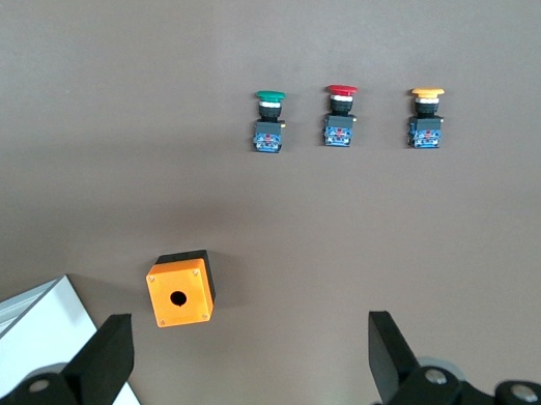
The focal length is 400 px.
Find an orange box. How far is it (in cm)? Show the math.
Position in the image: (178, 280)
Edges: (176, 254), (185, 323)
Size in pixels = sqrt((185 - 176)^2 + (323 - 254)^2) = 70 px
True size ≈ 9.4 cm
Depth = focal length * true size / size in pixels = 400 * 9.4 / 70 = 53.7 cm
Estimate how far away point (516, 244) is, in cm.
57.8
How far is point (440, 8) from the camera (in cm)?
50.6
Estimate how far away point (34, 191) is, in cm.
55.6
